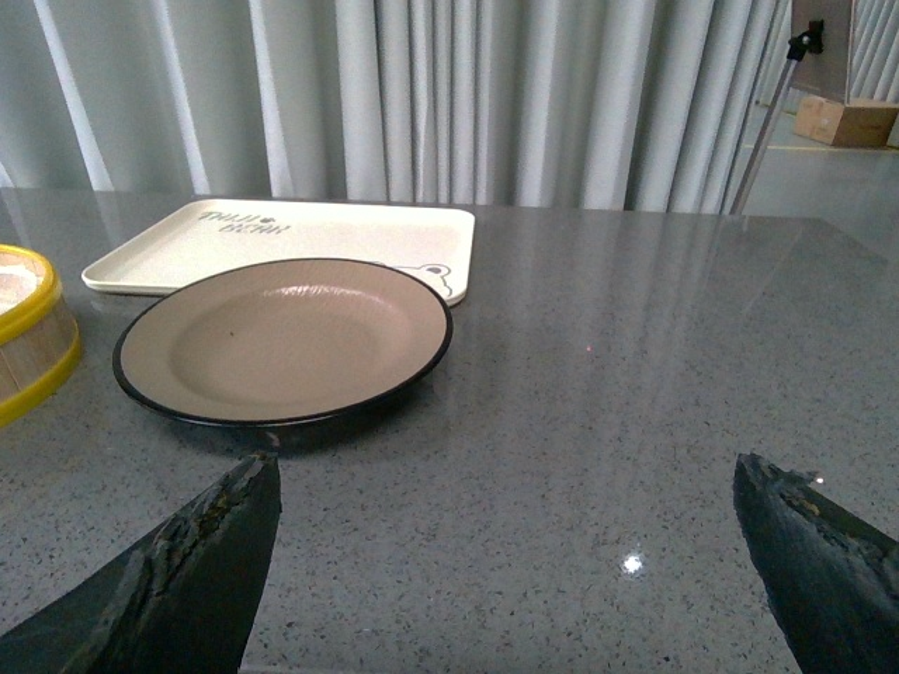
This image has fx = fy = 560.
the steamer basket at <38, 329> forward distance from tips along the approach axis = 25.4 centimetres.
finger-to-plate at <283, 343> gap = 34.6 centimetres.
the steamer basket sideways distance from gripper = 28.8 centimetres to the left.
